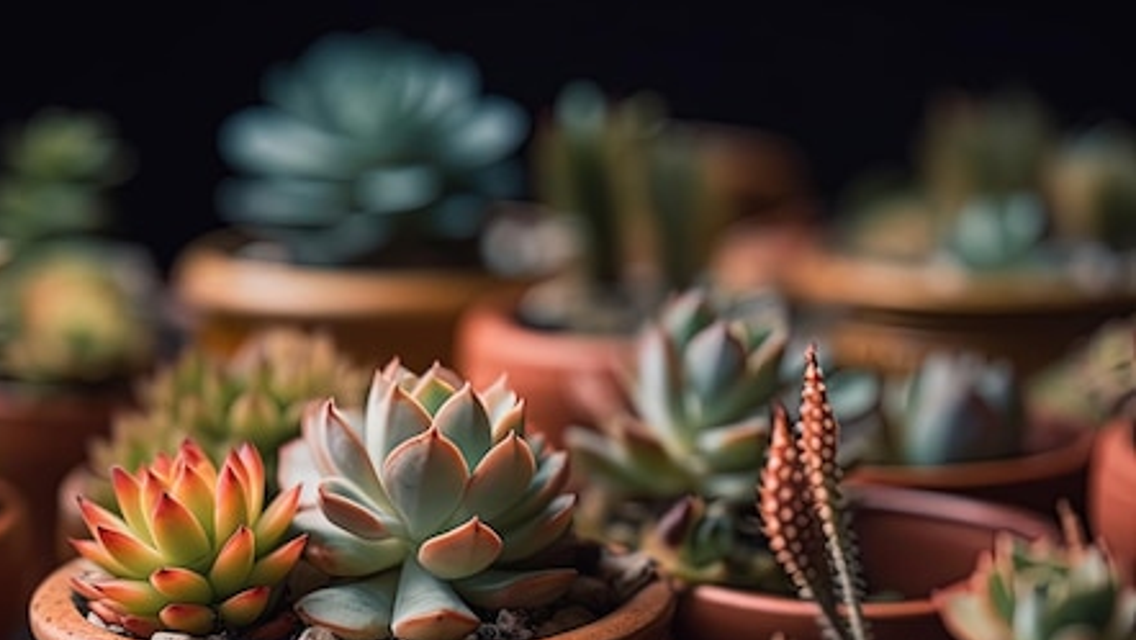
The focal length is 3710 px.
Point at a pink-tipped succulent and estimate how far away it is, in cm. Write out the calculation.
Position in the image: (427, 507)
Opposite edges: (299, 525), (566, 487)
Span in pixels = sqrt((566 - 299)^2 + (525 - 487)^2) = 270 px
Real span ≈ 5.2 cm
Distance from the camera = focal length * real span / span in pixels = 3710 * 5.2 / 270 = 71.5 cm
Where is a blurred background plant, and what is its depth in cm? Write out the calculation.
Position in the image: (371, 152)
Opposite edges: (230, 165), (525, 137)
Span in pixels = sqrt((525 - 230)^2 + (165 - 137)^2) = 296 px
Real span ≈ 7.9 cm
Distance from the camera = focal length * real span / span in pixels = 3710 * 7.9 / 296 = 99.0 cm
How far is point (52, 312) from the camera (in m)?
0.977
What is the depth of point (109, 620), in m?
0.715
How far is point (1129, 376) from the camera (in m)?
0.861
